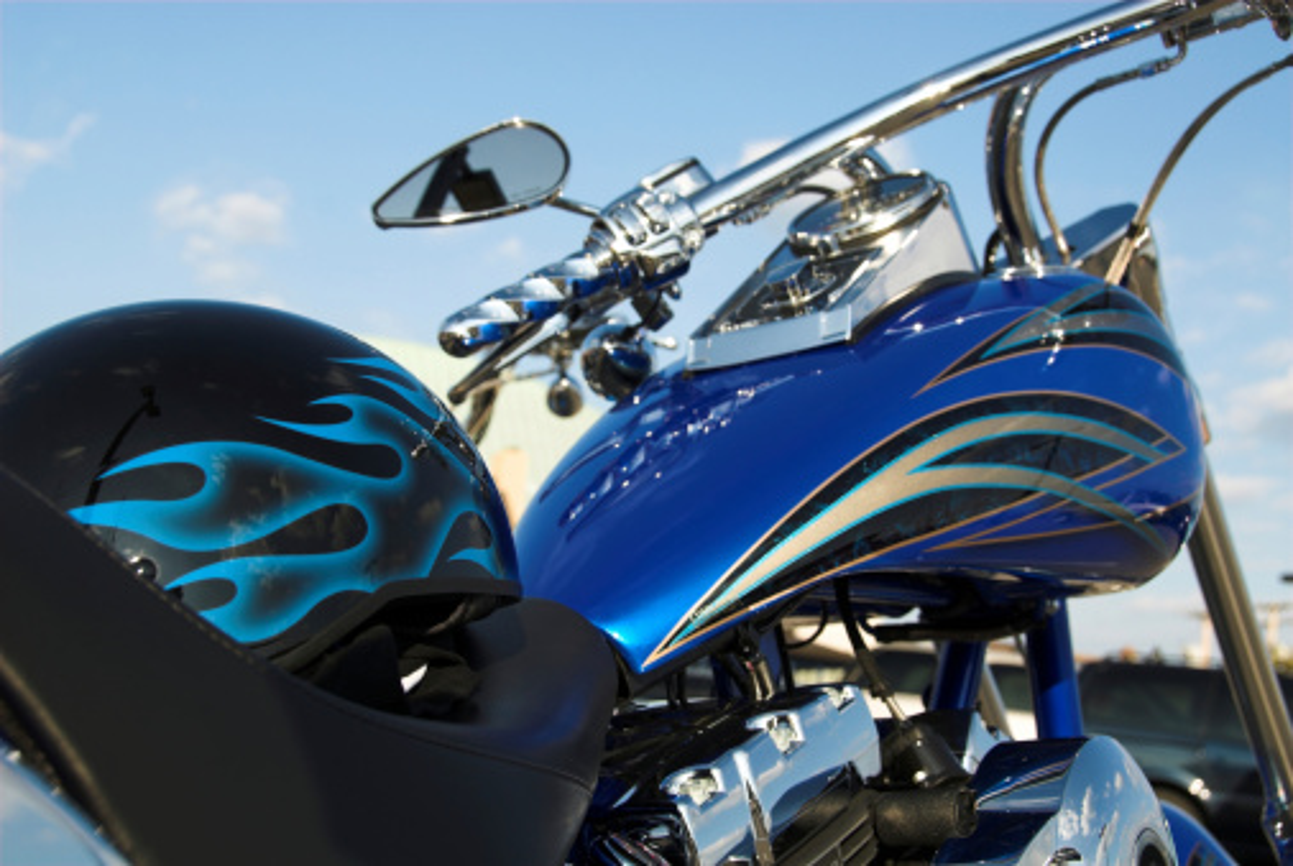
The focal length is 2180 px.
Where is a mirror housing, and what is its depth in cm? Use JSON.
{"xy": [479, 177], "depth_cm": 166.2}
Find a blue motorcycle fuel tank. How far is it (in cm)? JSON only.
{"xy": [885, 471], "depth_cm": 139.9}
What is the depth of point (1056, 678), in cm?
170.9
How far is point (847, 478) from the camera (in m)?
1.38
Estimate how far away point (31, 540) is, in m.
0.95
